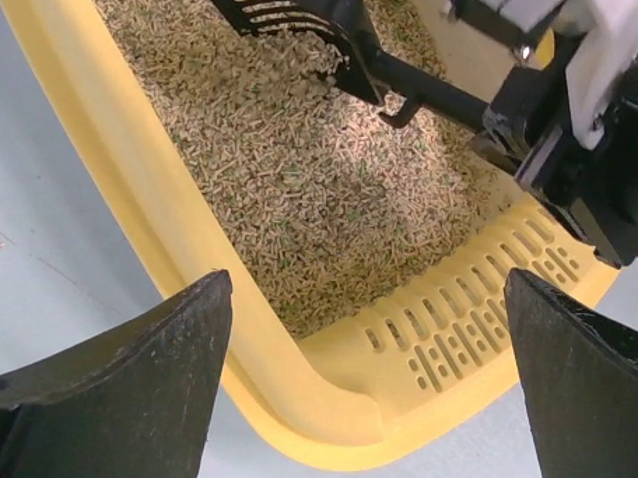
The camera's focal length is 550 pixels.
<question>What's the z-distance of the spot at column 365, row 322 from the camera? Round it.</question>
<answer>It's about 29 centimetres away.</answer>
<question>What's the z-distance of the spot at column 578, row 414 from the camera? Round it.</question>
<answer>It's about 9 centimetres away.</answer>
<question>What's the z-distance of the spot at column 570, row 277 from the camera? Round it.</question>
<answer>It's about 30 centimetres away.</answer>
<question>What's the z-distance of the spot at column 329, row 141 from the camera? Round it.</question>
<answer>It's about 36 centimetres away.</answer>
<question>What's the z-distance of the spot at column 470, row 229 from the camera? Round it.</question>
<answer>It's about 39 centimetres away.</answer>
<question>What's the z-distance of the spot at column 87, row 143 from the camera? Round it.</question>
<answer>It's about 27 centimetres away.</answer>
